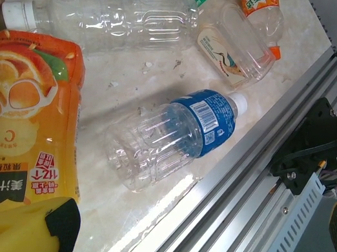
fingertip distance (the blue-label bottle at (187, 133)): 6.1 in.
